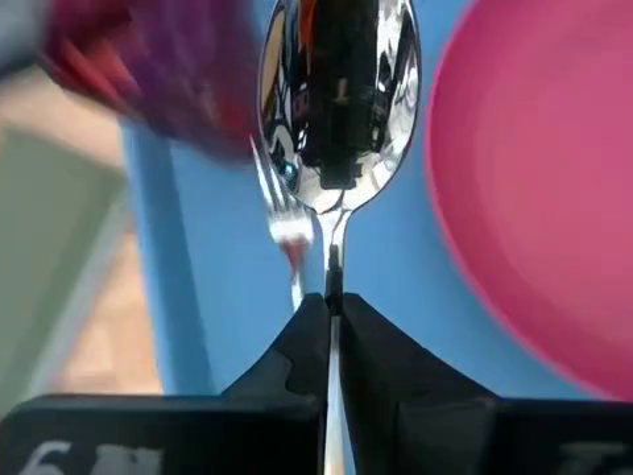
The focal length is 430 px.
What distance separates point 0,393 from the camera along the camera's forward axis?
0.288 meters

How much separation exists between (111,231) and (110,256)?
0.018 m

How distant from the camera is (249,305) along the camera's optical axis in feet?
0.875

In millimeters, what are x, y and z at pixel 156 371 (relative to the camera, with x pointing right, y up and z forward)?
(-103, -86, 267)

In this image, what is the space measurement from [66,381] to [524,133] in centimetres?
33.1

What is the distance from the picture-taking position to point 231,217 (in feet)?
0.922

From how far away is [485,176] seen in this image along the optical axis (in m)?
0.240

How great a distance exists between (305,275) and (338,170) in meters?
0.164

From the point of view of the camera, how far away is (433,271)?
9.76 inches

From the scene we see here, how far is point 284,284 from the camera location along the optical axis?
26.5cm

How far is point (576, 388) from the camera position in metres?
0.221

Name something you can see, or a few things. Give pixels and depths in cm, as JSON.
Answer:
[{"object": "spoon", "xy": [338, 106], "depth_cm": 10.0}]

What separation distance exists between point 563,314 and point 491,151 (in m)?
0.095

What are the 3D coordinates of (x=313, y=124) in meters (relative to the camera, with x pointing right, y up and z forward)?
(-0.001, 0.027, 0.102)

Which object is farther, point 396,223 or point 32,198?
point 32,198

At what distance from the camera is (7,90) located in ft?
1.120

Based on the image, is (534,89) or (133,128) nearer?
(534,89)

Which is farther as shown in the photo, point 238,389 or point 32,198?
point 32,198
